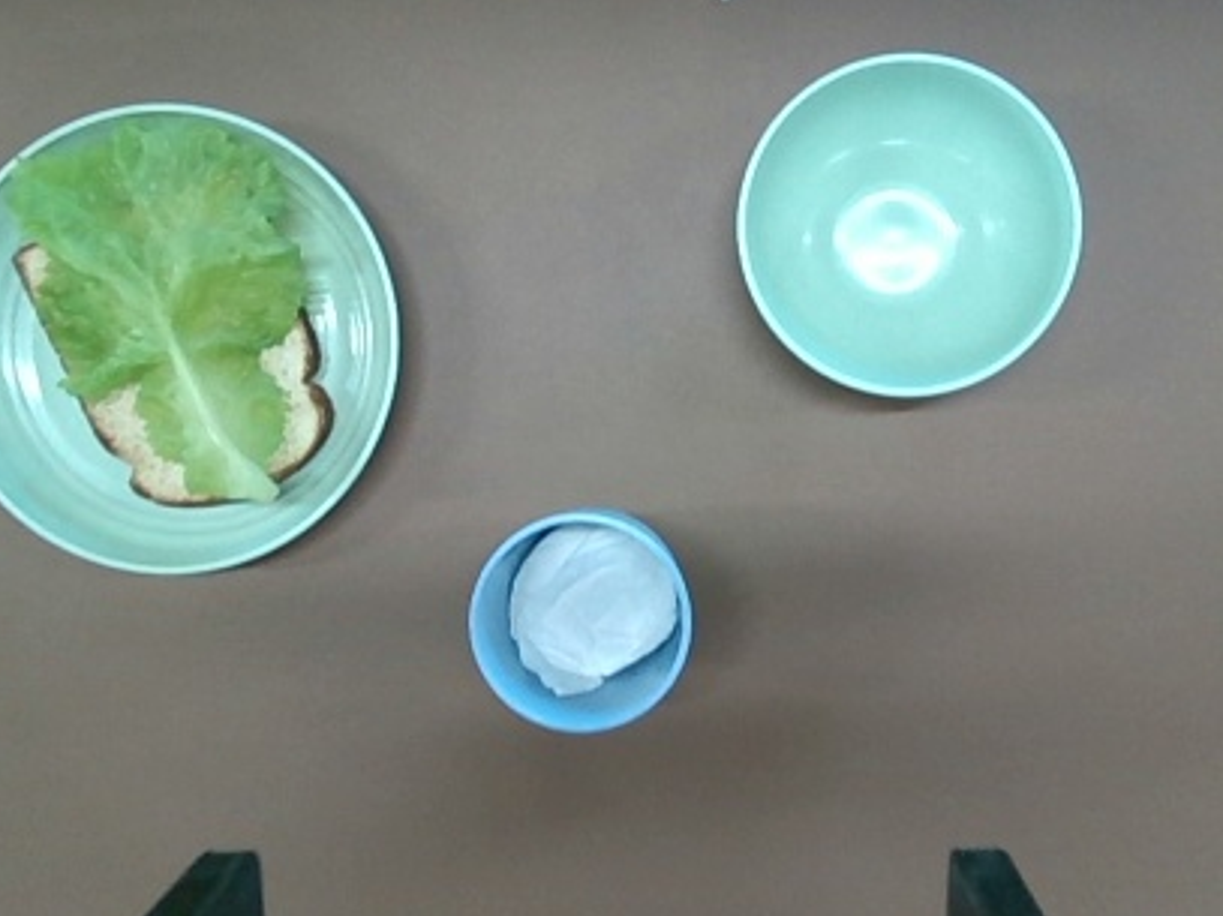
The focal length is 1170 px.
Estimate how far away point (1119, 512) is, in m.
0.514
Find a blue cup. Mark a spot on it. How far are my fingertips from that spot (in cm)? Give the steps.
Where the fingertips would meet: pixel (609, 876), depth ~ 16.4 cm
Blue cup: pixel (608, 707), depth ~ 43.8 cm
Forward = object depth - fingertip depth = 43.8 - 16.4 = 27.4 cm
Right of the fingertips ~ -1.8 cm
Down from the fingertips ~ 3.9 cm
Straight-line distance = sqrt(forward**2 + right**2 + down**2) = sqrt(27.4**2 + (-1.8)**2 + 3.9**2) = 27.7 cm
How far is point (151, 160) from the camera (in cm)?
48.1
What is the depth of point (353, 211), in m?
0.484
